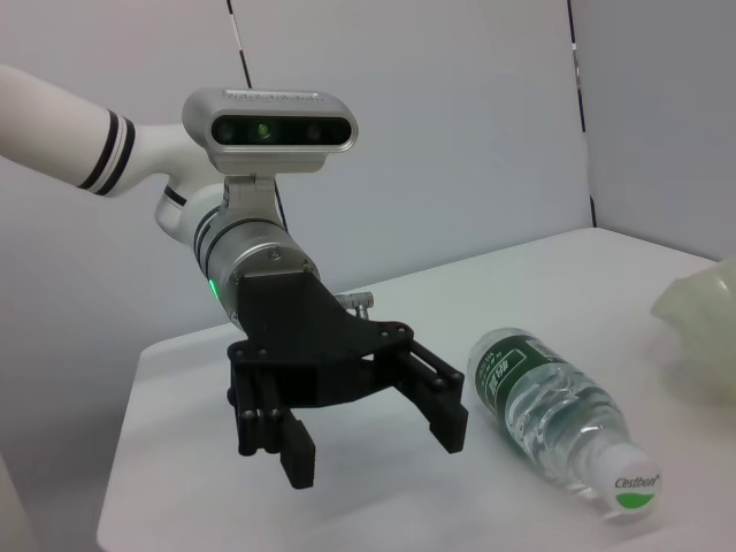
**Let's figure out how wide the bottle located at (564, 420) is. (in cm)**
5.7

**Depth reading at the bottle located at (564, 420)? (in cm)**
38.7

